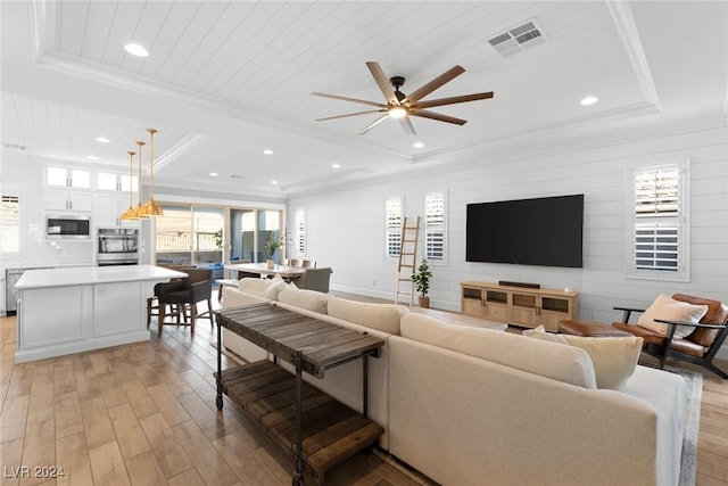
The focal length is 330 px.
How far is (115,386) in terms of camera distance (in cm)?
307

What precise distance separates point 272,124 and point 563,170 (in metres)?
4.30

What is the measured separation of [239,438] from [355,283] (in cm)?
609

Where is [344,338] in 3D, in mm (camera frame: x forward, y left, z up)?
(2088, 125, -602)

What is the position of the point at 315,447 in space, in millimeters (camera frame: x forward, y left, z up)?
(1862, 272, -1151)

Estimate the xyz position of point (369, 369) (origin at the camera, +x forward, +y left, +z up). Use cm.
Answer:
(222, -3, -85)

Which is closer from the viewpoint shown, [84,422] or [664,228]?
[84,422]

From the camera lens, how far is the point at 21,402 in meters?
2.76

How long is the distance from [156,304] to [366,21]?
636 cm

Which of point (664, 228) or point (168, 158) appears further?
point (168, 158)

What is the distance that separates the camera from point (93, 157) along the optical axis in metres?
6.23

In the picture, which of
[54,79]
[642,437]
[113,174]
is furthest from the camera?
[113,174]

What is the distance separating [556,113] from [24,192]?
28.7 feet

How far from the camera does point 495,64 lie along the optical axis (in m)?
2.95

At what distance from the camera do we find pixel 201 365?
3566 mm

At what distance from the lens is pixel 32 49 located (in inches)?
99.6

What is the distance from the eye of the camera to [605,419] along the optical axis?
131cm

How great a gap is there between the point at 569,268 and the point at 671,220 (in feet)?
4.26

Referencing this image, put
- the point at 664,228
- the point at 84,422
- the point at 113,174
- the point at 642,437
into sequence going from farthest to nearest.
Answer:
1. the point at 113,174
2. the point at 664,228
3. the point at 84,422
4. the point at 642,437

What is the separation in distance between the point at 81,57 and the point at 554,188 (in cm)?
587

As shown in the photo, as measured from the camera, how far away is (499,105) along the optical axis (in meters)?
3.82

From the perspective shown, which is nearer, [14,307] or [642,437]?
[642,437]

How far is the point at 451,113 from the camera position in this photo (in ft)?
13.3
